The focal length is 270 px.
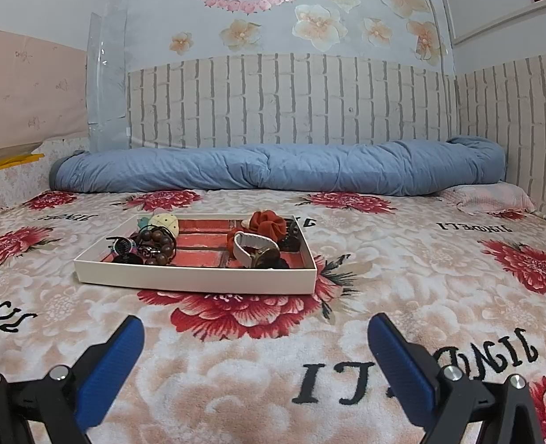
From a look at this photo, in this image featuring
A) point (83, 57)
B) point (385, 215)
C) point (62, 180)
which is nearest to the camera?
point (385, 215)

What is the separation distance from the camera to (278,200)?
809mm

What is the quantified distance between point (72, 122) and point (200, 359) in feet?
4.812

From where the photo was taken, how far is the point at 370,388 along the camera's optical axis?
18.1 cm

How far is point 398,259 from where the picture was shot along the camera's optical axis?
1.340ft

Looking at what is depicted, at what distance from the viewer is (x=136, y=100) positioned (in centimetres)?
126.5

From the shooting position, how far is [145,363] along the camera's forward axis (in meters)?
0.200

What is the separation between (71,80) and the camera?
39.41 inches

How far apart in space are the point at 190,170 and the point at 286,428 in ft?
2.975

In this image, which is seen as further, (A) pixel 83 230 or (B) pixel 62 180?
(B) pixel 62 180

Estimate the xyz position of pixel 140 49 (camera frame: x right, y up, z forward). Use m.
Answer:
(-0.722, 0.984, 1.176)

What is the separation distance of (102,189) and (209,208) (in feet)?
1.921

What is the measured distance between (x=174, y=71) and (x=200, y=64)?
0.144m

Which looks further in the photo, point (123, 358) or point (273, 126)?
point (273, 126)

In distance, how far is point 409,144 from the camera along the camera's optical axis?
0.954 metres

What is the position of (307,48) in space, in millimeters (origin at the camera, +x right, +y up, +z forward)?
(187, 874, 1173)

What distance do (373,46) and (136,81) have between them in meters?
1.293

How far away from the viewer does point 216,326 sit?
26.1cm

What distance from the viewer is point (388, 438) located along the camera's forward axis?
129mm

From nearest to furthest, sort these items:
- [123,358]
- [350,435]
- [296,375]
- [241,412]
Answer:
[123,358]
[350,435]
[241,412]
[296,375]

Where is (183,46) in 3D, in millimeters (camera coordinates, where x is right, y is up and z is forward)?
(-457, 942, 1178)

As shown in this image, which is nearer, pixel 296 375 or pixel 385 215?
pixel 296 375

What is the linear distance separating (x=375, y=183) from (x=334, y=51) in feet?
2.570
